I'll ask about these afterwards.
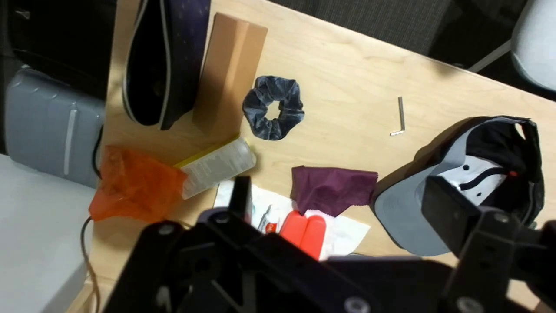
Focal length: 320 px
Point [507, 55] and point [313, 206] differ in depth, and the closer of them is point [313, 206].
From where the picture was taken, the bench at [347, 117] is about 492 mm away.
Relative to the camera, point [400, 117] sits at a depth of 491 mm.
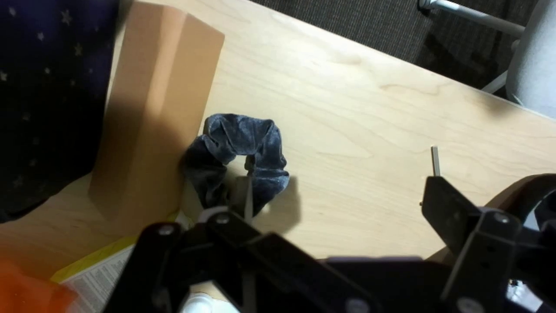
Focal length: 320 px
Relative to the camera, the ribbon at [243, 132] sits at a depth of 259 mm.
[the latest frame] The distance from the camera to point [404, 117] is 298 mm.
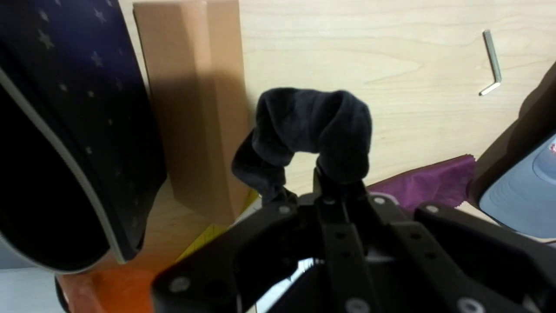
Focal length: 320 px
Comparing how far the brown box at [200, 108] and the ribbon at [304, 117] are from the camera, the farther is the brown box.
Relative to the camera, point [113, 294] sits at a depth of 301 mm.
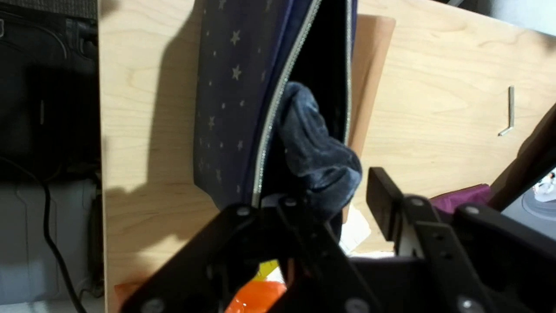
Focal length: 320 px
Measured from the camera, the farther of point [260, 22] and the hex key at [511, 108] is the hex key at [511, 108].
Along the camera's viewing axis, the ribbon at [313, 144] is 131 mm out.
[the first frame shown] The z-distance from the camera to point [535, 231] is 114 mm.
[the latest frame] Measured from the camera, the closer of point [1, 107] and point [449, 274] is point [449, 274].
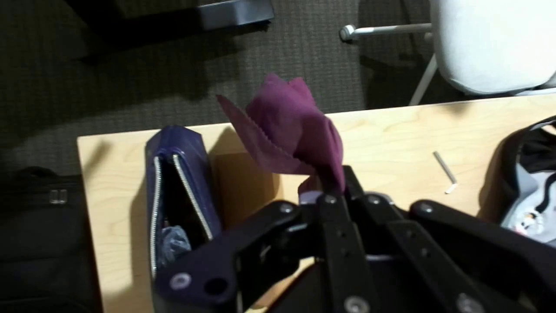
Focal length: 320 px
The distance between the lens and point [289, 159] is 164 mm.
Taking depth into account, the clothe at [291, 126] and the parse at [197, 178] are 111 mm apart.
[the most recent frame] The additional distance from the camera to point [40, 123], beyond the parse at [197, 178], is 728 mm.
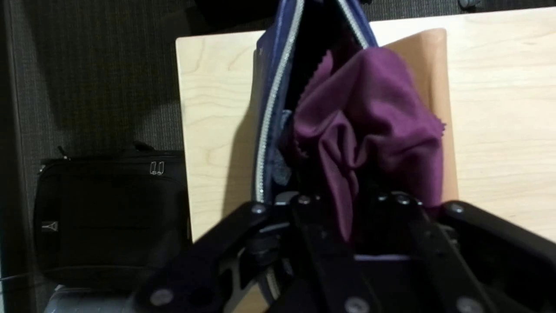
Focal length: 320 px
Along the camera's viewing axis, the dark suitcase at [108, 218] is 779 mm out.
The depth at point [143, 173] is 774 mm.
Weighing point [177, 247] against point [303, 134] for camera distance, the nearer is point [303, 134].
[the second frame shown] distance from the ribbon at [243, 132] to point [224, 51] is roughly 70 mm
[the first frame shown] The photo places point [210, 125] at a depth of 439 mm.
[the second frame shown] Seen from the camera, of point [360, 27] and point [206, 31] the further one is point [360, 27].
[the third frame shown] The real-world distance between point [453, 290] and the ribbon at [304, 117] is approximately 83 mm.
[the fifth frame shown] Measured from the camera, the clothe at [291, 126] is 163 mm away.
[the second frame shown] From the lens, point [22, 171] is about 181 mm away.
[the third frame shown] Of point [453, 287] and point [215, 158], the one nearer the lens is point [453, 287].
